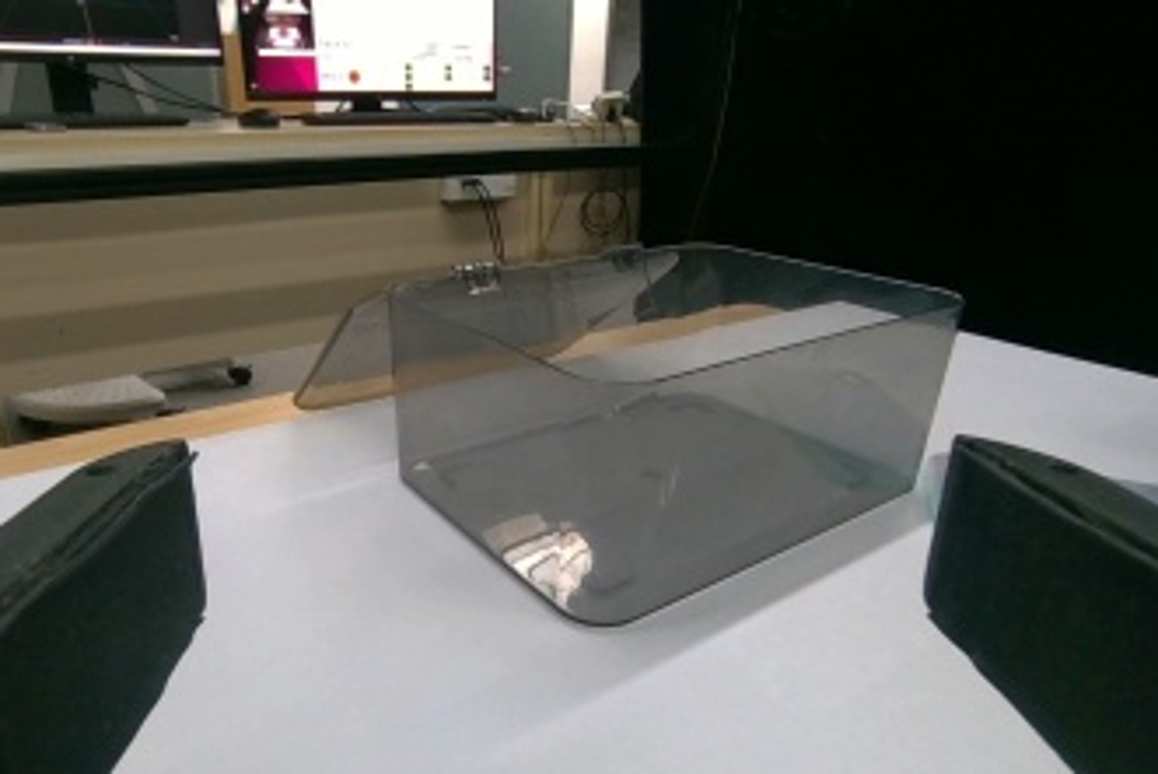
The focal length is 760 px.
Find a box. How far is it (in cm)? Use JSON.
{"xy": [666, 401], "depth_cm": 25.1}
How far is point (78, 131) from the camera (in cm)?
127.8
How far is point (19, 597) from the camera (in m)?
0.059
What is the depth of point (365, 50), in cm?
171.9
